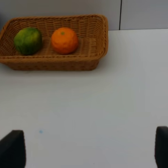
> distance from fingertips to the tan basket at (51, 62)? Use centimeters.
41.1
